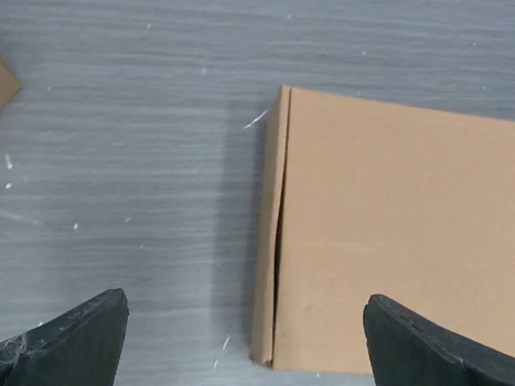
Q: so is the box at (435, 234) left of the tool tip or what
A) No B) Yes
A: A)
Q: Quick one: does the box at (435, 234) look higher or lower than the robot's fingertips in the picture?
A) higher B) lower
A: A)
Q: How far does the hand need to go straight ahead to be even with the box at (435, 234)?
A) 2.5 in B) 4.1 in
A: B)
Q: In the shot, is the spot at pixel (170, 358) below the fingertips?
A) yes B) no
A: A)
